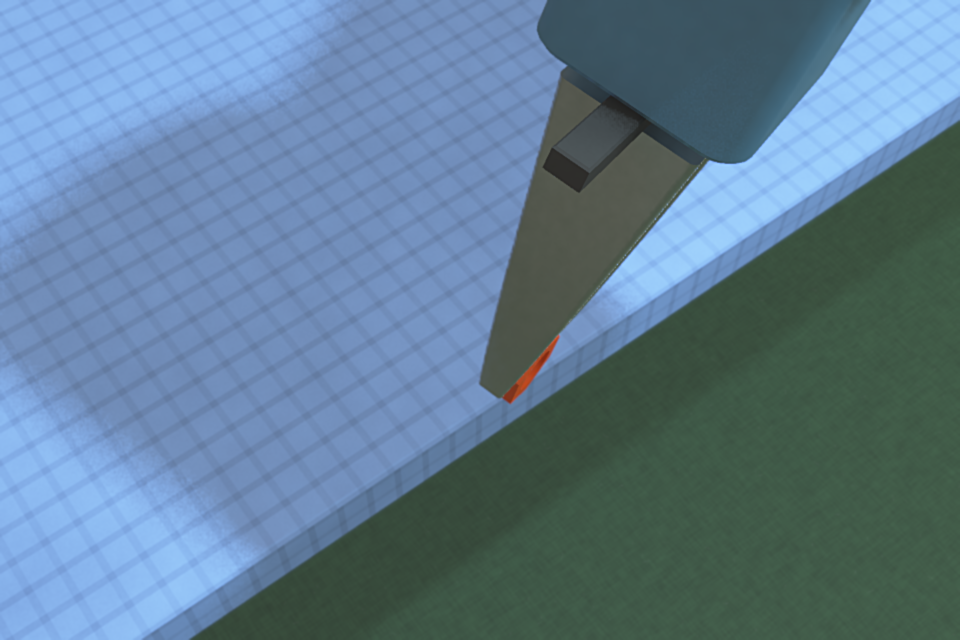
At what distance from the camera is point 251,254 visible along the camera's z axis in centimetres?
52.2

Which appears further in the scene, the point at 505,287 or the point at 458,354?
the point at 458,354

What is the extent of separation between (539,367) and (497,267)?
0.200m

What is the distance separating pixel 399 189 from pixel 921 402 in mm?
1022

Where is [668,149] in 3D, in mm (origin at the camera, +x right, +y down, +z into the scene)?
(36, -33, 233)

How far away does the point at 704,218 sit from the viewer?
53.6 cm

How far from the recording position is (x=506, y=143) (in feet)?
1.830

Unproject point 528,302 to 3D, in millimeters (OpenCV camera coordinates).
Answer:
(11, -4, 279)

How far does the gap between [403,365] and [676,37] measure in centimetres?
29.7

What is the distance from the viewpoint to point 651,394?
1394mm

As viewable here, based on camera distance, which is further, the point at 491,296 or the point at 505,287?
the point at 491,296

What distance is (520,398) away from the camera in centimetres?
49.9

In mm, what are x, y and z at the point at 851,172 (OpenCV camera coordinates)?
(172, -68, 560)

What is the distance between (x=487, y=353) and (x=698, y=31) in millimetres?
112

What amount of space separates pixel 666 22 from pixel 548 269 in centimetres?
7.3

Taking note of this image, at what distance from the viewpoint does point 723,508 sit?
1319mm

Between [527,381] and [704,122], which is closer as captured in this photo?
[704,122]

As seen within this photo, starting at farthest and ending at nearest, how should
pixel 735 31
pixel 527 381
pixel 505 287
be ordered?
1. pixel 527 381
2. pixel 505 287
3. pixel 735 31

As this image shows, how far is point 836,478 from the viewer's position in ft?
4.395

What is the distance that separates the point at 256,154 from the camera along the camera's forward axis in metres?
0.552

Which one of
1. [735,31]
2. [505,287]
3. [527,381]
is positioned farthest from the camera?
[527,381]

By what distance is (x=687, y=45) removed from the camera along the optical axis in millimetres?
211
